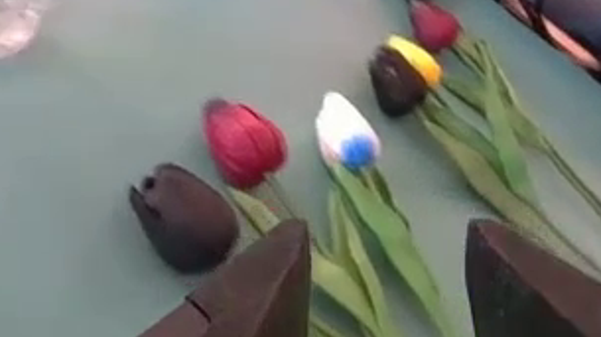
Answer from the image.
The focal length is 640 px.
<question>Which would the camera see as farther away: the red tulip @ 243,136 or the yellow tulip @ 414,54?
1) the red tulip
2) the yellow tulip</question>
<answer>2</answer>
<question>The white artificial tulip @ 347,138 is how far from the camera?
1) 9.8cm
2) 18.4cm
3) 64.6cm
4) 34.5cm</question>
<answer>4</answer>
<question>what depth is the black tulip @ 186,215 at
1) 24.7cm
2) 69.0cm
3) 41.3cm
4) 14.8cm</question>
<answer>1</answer>
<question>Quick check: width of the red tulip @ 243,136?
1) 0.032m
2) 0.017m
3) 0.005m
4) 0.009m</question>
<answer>1</answer>
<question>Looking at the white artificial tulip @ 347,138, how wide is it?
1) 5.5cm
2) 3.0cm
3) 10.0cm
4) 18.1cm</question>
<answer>2</answer>
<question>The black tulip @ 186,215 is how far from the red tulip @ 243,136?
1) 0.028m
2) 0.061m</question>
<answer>2</answer>
